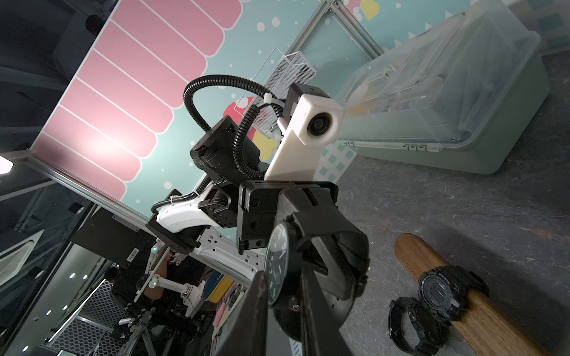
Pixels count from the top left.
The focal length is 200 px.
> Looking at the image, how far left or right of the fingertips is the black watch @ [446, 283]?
Right 20.4 cm
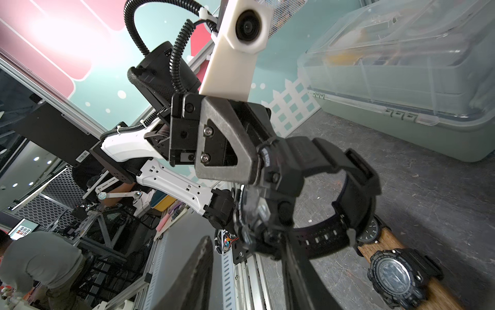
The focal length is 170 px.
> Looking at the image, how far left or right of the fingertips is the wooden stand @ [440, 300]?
Right 20.4 cm
